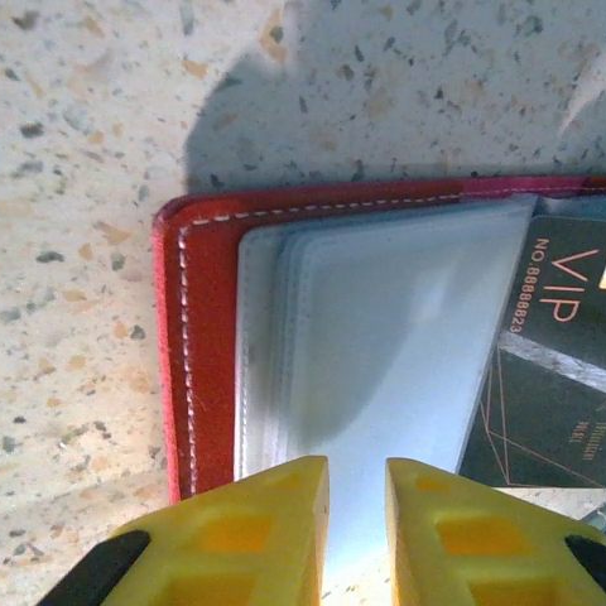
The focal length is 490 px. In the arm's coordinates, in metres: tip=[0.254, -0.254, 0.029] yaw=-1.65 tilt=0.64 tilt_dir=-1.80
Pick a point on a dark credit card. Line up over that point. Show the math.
Dark credit card: pixel (604, 316)
Where the gripper would land: (330, 452)
Gap right in the picture: about 0.076 m
Gap up in the picture: about 0.009 m
Picture right, in the arm's axes = (cos(yaw), sin(yaw)) = (cos(-1.65), sin(-1.65)) = (-0.079, -0.997)
Picture up, in the arm's axes = (-sin(yaw), cos(yaw)) = (0.997, -0.079)
Move = gap right * picture right + gap up * picture up = 0.076 * (-0.079, -0.997) + 0.009 * (0.997, -0.079) = (0.003, -0.076) m
New position = tip + move = (0.254, -0.254) + (0.003, -0.076) = (0.257, -0.330) m
Length of the move = sqrt(0.003^2 + (-0.076)^2) = 0.076 m
Already lined up (within 0.02 m)? 0.076 >= 0.02, so no
